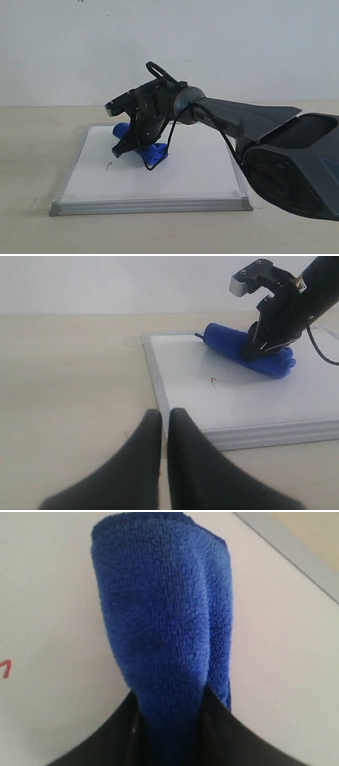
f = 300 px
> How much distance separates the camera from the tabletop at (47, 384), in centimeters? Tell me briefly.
Close to 45 centimetres.
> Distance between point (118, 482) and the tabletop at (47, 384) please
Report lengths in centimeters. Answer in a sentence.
It's about 42 centimetres.
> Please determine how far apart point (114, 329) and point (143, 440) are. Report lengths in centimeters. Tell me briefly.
Estimated: 54 centimetres.
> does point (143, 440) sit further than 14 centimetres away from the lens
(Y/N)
N
